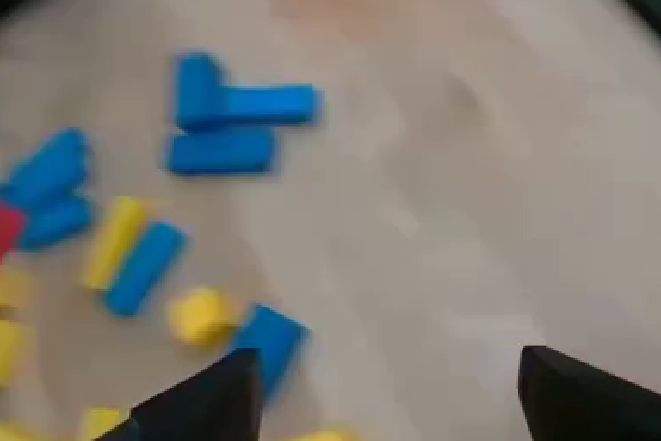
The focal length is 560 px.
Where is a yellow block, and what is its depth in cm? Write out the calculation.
Location: (119, 231)
Endpoints: (87, 287), (138, 201)
Apparent size = sqrt((138 - 87)^2 + (287 - 201)^2) = 100 px
Actual size ≈ 7.7 cm
Depth = focal length * actual size / apparent size = 560 * 7.7 / 100 = 43.1 cm
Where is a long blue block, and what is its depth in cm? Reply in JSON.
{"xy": [229, 150], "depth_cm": 42.1}
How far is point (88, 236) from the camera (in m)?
0.46
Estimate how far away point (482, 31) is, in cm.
39.9
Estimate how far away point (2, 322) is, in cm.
44.1
